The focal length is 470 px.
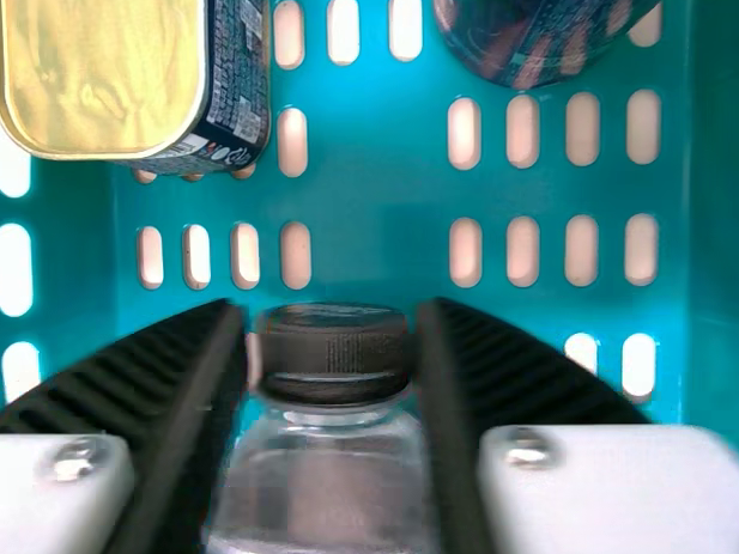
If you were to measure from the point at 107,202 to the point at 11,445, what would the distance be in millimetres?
114

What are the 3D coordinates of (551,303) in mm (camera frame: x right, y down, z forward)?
(59, 8, 151)

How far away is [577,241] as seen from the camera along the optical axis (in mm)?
149

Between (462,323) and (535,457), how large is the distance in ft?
0.17

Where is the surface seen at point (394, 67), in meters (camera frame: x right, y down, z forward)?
(0.008, -0.068, 0.150)

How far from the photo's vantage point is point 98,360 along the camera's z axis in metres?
0.10

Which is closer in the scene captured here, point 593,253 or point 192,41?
point 192,41

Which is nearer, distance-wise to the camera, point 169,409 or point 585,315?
point 169,409

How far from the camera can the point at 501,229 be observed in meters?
0.15

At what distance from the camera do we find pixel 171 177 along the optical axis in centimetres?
16.0

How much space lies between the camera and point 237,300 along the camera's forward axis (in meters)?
0.16

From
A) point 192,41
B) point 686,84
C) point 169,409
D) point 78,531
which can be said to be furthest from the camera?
point 686,84

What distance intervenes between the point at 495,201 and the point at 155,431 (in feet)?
0.38

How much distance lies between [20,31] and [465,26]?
0.11 m

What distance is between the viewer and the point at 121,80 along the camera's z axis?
0.357ft

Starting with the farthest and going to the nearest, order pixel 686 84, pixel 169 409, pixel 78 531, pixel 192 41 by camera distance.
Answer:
pixel 686 84, pixel 192 41, pixel 169 409, pixel 78 531

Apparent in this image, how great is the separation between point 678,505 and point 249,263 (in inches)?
5.28

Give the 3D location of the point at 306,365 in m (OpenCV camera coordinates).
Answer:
(-0.014, 0.019, 0.103)

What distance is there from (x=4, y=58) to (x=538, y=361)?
0.470ft

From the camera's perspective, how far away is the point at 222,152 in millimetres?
131

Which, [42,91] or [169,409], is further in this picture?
[42,91]

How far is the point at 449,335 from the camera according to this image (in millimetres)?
108

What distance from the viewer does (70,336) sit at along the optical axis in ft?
0.49
